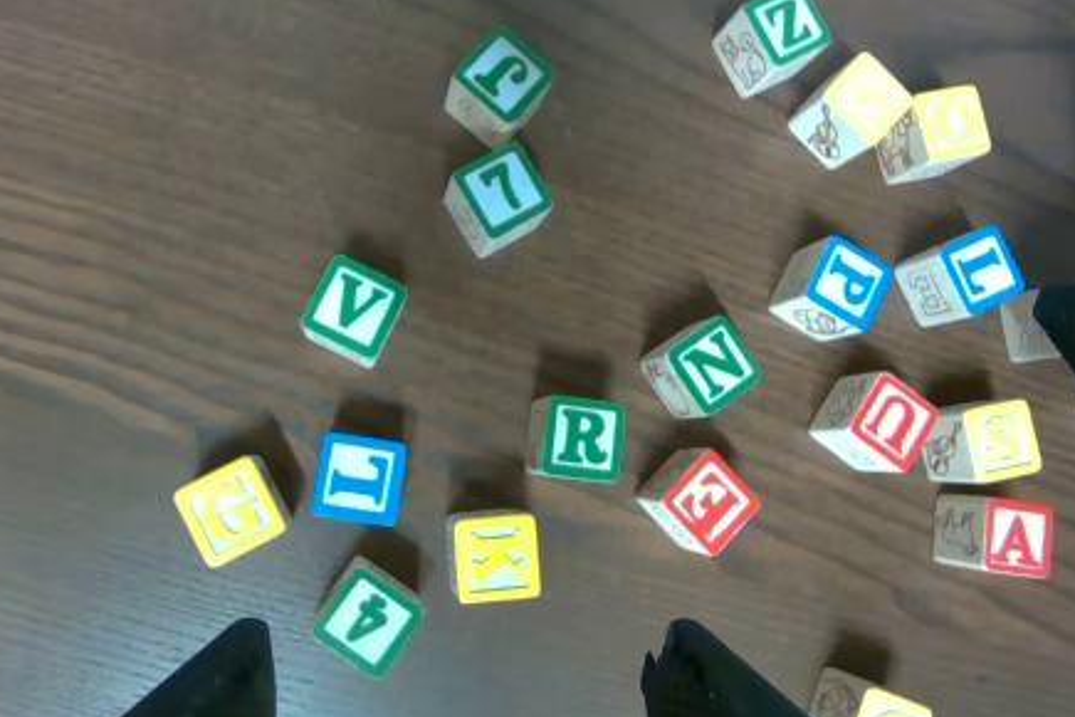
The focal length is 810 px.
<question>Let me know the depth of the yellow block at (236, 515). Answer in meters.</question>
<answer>Roughly 0.281 m</answer>
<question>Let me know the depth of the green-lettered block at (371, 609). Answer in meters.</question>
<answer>Roughly 0.284 m</answer>
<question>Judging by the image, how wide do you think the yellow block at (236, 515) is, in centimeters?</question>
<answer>Roughly 3.1 cm</answer>
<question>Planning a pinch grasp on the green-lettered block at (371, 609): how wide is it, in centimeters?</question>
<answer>Roughly 3.2 cm</answer>
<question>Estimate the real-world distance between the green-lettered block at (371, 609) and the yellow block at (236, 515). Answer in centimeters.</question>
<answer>Roughly 5.8 cm</answer>
